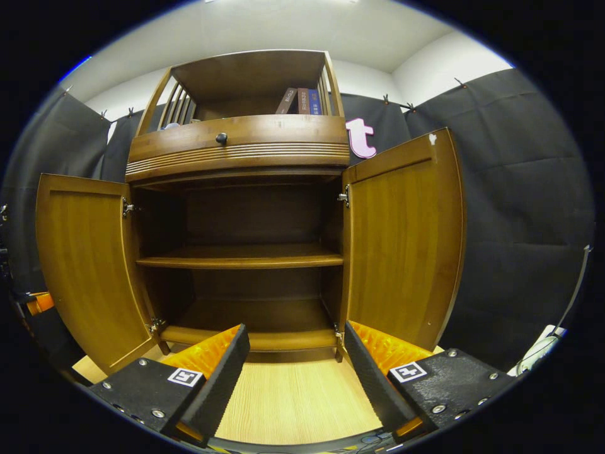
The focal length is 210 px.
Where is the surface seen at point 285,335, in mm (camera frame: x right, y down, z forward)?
(-47, 374, 528)

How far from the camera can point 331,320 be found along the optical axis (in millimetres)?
605

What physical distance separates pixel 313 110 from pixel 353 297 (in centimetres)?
73.1

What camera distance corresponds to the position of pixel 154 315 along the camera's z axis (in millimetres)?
427

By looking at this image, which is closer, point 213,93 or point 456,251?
point 456,251

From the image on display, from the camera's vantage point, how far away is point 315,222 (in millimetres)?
836

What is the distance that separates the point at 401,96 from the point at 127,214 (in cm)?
193.1

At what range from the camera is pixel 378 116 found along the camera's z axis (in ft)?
3.543

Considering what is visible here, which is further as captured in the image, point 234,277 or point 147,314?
point 234,277

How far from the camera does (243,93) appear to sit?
2.314 ft

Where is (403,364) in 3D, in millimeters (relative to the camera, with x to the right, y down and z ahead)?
(53, 80, 71)

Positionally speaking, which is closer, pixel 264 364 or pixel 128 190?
pixel 128 190

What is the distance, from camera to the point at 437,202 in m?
0.203

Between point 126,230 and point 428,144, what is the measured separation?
63.8 cm

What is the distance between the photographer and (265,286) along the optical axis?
2.715ft

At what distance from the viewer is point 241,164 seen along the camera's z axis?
409 millimetres

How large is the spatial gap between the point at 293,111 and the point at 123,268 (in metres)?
0.807

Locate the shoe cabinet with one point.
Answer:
(240, 255)
